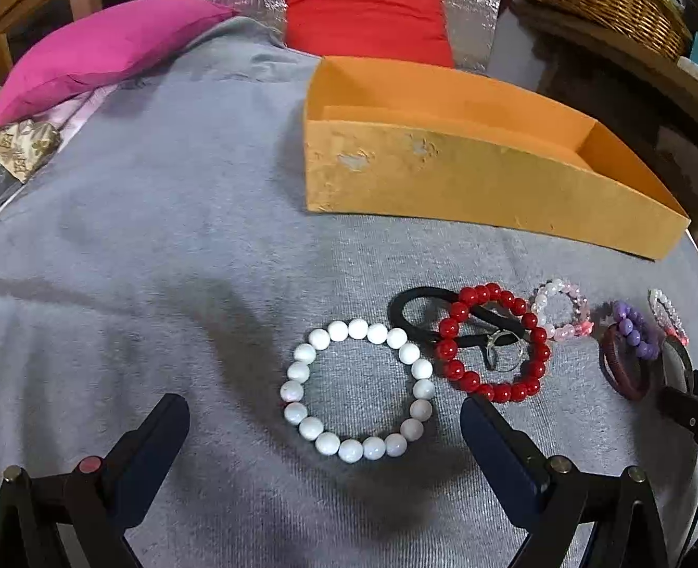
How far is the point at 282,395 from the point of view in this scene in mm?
125

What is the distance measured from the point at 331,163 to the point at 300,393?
0.120 metres

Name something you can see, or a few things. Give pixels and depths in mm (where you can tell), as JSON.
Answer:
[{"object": "white bead bracelet", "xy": [356, 390]}, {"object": "empty orange box", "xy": [479, 191], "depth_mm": 179}, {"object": "black hair tie", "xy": [419, 301]}, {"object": "grey cloth", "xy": [140, 259], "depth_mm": 171}, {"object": "pink cushion", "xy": [104, 51]}, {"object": "red bead bracelet", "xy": [491, 342]}]

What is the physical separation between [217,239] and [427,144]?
13.5 cm

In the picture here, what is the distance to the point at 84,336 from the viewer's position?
5.22 inches

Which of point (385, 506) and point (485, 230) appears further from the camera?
point (485, 230)

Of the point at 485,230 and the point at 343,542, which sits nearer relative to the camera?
the point at 343,542

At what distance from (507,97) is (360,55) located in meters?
0.439

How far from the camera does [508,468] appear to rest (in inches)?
2.66

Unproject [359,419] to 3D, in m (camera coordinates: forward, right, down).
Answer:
(0.124, 0.005, 0.056)

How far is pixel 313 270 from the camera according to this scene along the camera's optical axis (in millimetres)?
172

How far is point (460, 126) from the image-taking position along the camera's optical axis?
0.975 ft

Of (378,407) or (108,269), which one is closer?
(378,407)

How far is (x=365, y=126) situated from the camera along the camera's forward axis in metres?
0.150

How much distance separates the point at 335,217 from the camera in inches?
7.82

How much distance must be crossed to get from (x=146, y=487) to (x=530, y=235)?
248 mm

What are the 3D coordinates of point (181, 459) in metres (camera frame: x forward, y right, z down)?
(0.105, -0.069, 0.073)

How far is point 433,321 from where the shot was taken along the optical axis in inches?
6.11
